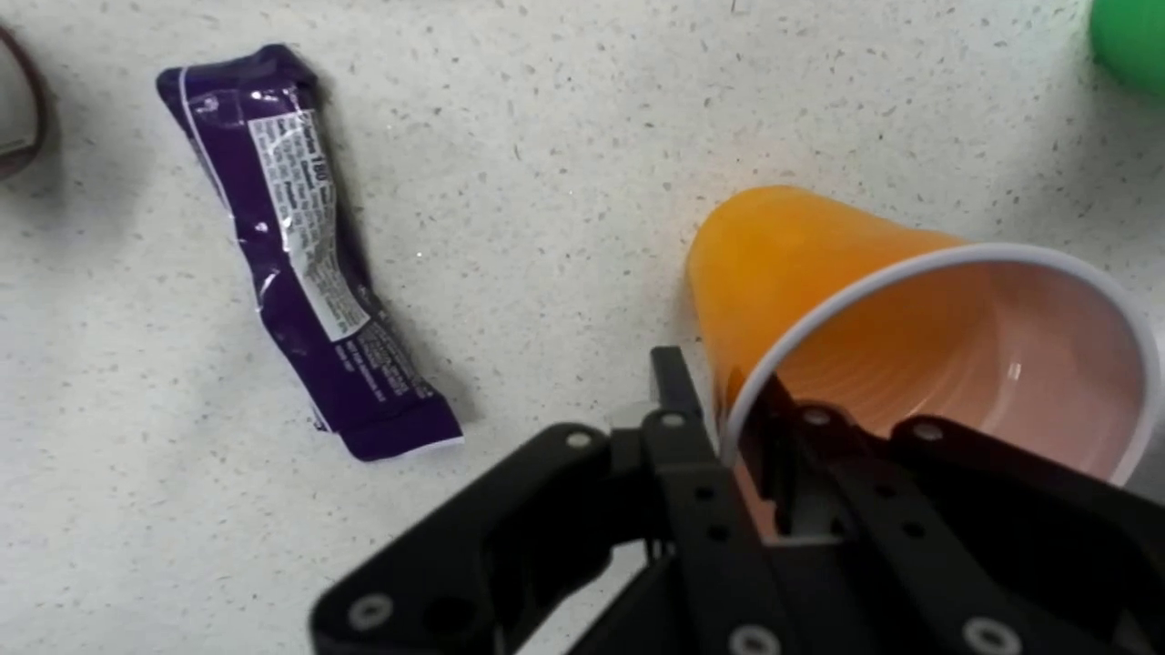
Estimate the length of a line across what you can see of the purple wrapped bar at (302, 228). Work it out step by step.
Actual size ≈ 14.0 cm
Endpoints: (227, 61), (404, 453)
Size in the image = sqrt((404 - 227)^2 + (453 - 61)^2) = 430 px
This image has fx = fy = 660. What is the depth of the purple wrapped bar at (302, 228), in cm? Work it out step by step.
Distance from the camera = focal length * actual size / size in the image = 660 * 14.0 / 430 = 21.5 cm
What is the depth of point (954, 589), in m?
0.08
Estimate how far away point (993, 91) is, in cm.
22.6
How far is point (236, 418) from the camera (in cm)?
26.1
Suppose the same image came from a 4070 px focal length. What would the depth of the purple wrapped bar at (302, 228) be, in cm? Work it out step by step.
Distance from the camera = focal length * actual size / size in the image = 4070 * 14.0 / 430 = 132.5 cm
